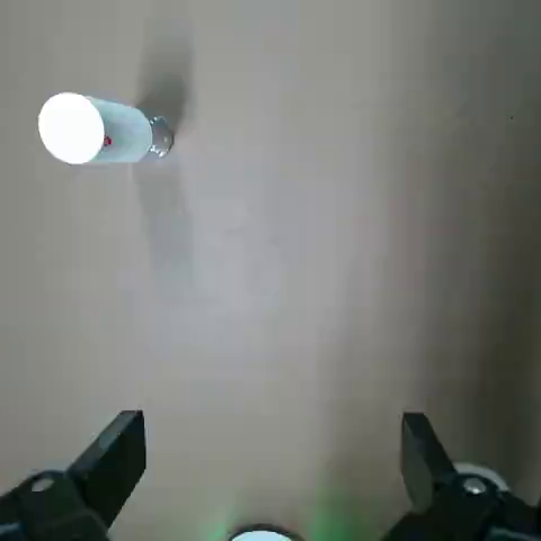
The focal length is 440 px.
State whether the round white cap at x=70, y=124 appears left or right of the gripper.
Left.
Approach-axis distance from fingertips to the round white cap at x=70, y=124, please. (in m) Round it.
0.24 m ahead.
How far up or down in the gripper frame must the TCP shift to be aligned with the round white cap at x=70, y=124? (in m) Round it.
I'd say 0.15 m up.
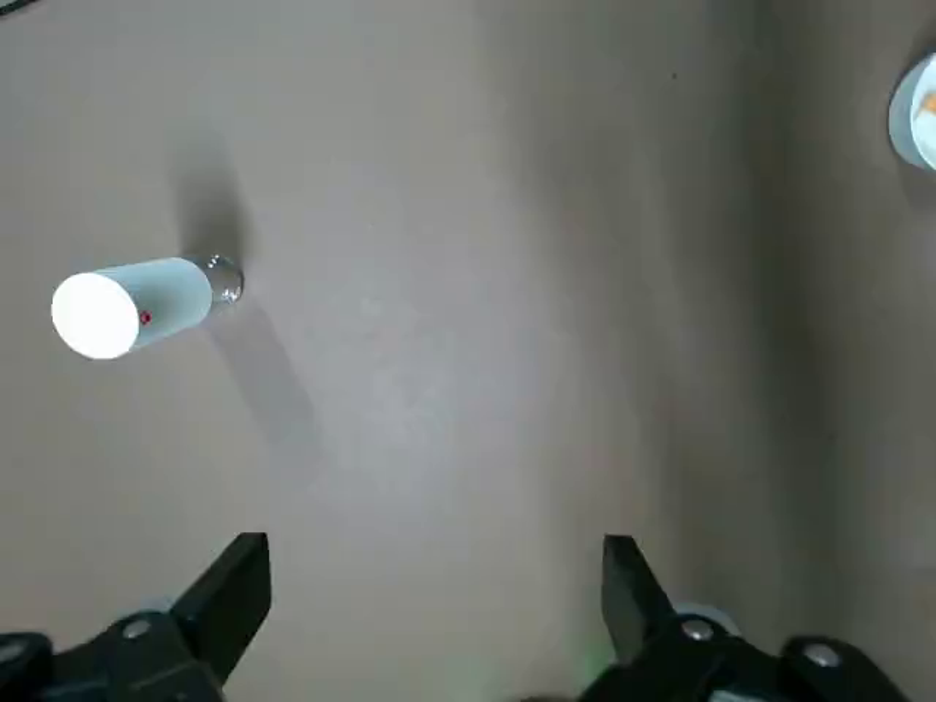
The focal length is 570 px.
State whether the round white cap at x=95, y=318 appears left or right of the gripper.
Left.
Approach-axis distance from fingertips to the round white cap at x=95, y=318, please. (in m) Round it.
0.22 m ahead.
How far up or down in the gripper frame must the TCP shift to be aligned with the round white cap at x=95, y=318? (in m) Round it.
I'd say 0.05 m up.
